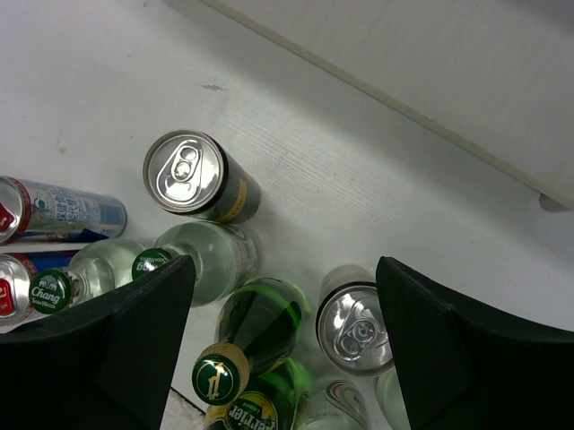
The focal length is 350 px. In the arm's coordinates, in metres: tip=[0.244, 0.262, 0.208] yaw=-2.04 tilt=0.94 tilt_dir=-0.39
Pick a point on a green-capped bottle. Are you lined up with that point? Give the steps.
Green-capped bottle: at (262, 315)
Spot straight below the gripper: (311, 251)
Offset right in the image ≈ -0.028 m
Offset up in the image ≈ -0.041 m
Image right, in the arm's axes = (cos(yaw), sin(yaw)) = (cos(-2.04), sin(-2.04)) = (-0.452, -0.892)
Image up, in the arm's axes = (-sin(yaw), cos(yaw)) = (0.892, -0.452)
Move = offset right · image right + offset up · image up = -0.028 · (-0.452, -0.892) + (-0.041) · (0.892, -0.452) = (-0.024, 0.044) m
New position = tip + move = (0.244, 0.262) + (-0.024, 0.044) = (0.220, 0.306) m
Distance to move = √((-0.024)² + 0.044²) = 0.050 m
Lined up (within 0.02 m)? 0.050 ≥ 0.02, so no
